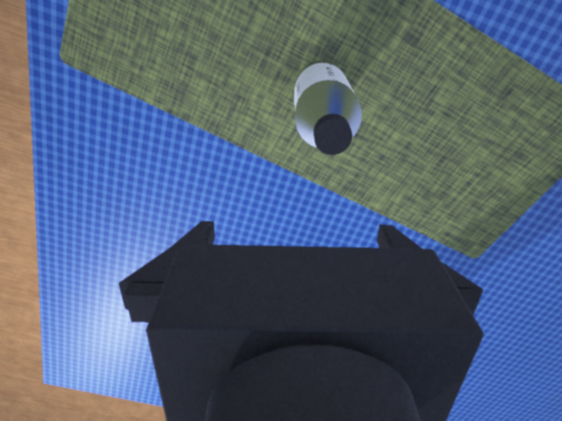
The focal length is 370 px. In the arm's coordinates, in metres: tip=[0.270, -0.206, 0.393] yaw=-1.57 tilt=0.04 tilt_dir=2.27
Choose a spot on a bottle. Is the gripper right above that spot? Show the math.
Bottle: at (326, 108)
Where the gripper would land: (294, 78)
Offset right in the image ~ 0.025 m
Offset up in the image ~ 0.007 m, ignoring height (the point only appears below the landing spot because of the viewpoint)
Image right, in the arm's axes = (cos(yaw), sin(yaw)) = (cos(-1.57), sin(-1.57)) = (0.001, -1.000)
Image up, in the arm's axes = (-sin(yaw), cos(yaw)) = (1.000, 0.001)
Move = offset right * image right + offset up * image up = 0.025 * (0.001, -1.000) + 0.007 * (1.000, 0.001) = (0.007, -0.025) m
Goal = tip + move = (0.270, -0.206) + (0.007, -0.025) = (0.277, -0.231) m
Length of the move = sqrt(0.007**2 + (-0.025)**2) = 0.026 m
Lined up (within 0.02 m)? 0.026 >= 0.02, so no
